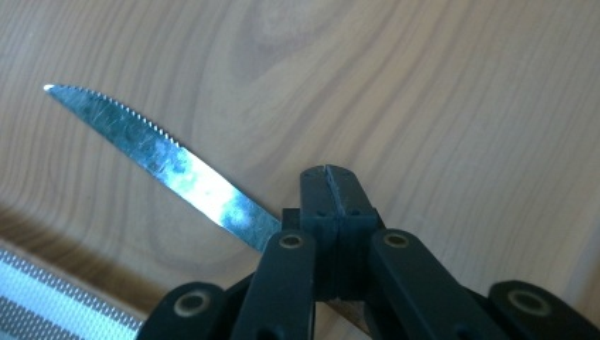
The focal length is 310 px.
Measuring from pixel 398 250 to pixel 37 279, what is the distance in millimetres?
129

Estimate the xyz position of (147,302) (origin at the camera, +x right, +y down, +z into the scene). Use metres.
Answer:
(-0.052, 0.046, 0.105)

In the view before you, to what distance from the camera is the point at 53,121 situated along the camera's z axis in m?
0.113

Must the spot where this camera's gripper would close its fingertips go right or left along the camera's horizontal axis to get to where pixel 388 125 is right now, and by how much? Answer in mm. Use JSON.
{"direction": "right", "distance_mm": 22}

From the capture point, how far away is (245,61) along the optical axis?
0.113 metres

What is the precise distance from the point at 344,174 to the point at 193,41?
75 millimetres

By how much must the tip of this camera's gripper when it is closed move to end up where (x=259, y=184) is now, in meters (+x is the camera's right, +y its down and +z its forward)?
(-0.025, -0.001, -0.001)

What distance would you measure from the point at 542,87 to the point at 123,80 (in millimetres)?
156

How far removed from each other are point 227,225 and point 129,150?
0.045 metres

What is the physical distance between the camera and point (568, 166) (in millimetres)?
112

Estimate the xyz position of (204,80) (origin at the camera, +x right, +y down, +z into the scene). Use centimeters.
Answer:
(-3.5, -3.3, 11.3)

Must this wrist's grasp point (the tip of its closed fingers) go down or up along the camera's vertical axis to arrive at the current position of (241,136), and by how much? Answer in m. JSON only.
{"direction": "up", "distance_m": 0.019}

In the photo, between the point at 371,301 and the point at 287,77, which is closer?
the point at 371,301

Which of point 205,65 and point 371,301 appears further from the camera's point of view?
point 205,65

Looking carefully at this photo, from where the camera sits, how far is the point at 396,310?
0.057 metres

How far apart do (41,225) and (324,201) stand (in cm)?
10.3

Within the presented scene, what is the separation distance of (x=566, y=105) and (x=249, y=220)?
0.124 m

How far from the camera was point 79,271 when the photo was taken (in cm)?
10.2

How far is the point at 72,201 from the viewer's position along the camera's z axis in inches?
4.38

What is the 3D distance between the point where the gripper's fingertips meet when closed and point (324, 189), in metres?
0.026

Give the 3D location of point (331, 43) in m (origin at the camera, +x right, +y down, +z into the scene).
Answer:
(0.012, -0.047, 0.113)

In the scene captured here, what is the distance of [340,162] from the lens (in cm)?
11.2

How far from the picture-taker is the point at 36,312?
0.368 ft

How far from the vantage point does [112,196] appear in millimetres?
111
